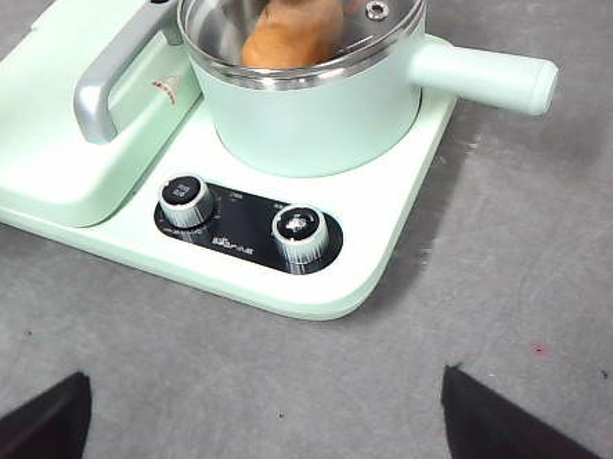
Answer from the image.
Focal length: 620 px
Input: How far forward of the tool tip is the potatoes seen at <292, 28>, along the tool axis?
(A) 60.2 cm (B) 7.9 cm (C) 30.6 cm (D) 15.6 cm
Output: C
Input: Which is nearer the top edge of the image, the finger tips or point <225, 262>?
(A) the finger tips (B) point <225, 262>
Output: B
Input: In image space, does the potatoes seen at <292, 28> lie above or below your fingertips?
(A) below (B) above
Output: B
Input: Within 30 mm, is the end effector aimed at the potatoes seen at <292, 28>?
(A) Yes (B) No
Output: B
